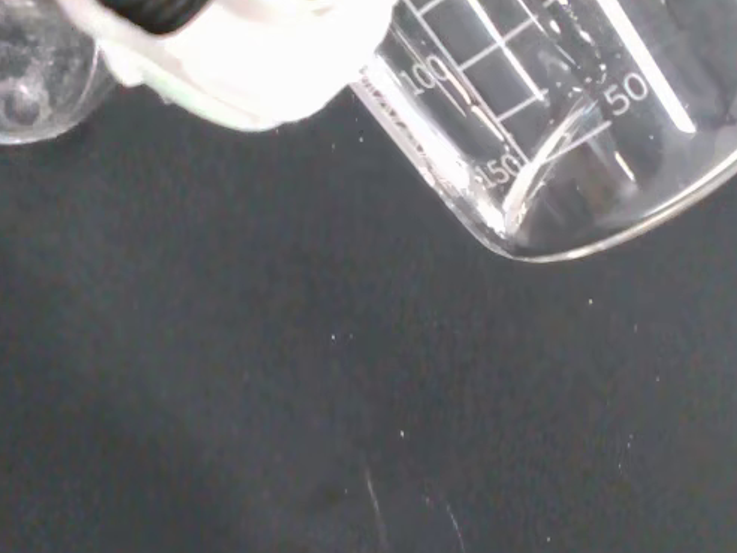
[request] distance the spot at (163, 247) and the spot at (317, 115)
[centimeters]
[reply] Straight line: 7.8 centimeters.
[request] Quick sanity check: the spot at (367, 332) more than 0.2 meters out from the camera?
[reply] yes
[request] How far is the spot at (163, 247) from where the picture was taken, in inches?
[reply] 10.7 inches from the camera.
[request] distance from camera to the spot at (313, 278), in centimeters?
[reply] It's about 30.1 centimeters away.
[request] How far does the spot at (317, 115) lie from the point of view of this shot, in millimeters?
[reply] Roughly 317 millimeters.
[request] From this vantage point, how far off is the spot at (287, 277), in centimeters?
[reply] Its depth is about 29.6 centimeters.
